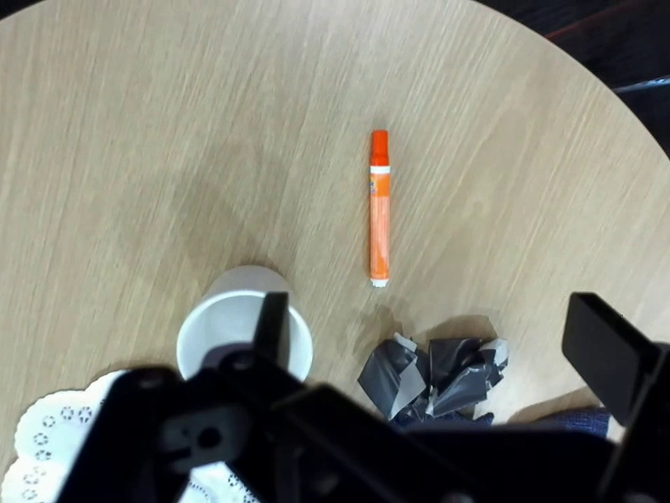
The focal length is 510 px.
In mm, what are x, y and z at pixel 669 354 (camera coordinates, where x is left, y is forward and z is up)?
(-78, 121, -24)

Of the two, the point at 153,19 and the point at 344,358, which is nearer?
the point at 153,19

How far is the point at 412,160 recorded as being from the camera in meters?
0.428

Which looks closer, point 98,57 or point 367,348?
point 98,57

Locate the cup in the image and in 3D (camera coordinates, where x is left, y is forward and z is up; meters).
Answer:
(231, 317), at (0.085, 0.419, -0.054)

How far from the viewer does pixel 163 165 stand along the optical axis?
401 millimetres

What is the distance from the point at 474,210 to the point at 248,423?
1.231 ft

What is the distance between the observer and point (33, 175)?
1.278 feet

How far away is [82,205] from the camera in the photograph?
15.79 inches

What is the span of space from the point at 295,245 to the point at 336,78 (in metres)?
0.139

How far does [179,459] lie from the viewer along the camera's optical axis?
4.30 inches

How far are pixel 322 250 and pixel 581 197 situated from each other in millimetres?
235

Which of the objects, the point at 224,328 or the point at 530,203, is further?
the point at 530,203

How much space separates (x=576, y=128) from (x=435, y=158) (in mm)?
126

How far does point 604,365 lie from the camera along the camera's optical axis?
0.138m

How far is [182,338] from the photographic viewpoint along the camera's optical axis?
1.116ft

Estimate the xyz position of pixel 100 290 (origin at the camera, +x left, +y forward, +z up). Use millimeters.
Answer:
(195, 423, -32)

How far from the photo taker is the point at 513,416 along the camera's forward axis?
0.521 meters
